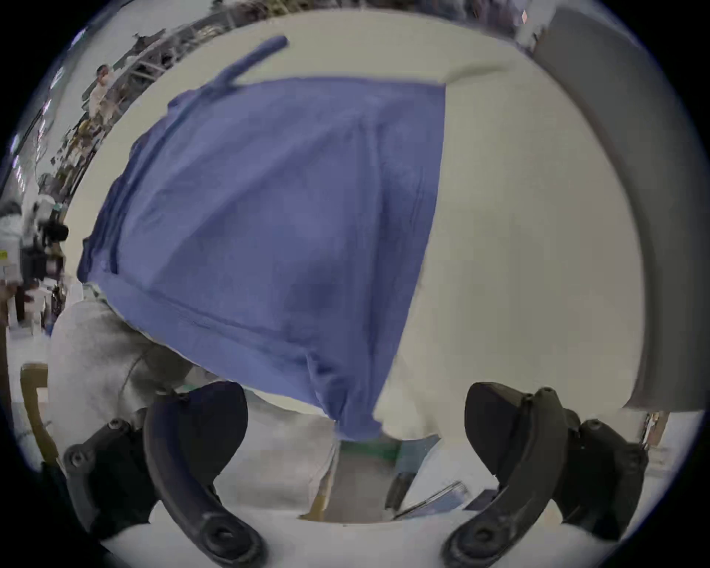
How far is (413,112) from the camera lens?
0.20 m

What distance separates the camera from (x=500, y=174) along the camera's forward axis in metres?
0.19

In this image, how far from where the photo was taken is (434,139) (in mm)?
199

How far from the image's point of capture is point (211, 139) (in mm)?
199

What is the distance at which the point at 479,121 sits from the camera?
0.19m

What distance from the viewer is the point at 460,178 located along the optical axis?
19.8cm

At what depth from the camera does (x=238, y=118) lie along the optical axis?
0.20 meters

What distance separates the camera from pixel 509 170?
189 millimetres

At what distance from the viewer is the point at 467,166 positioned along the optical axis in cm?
19.6
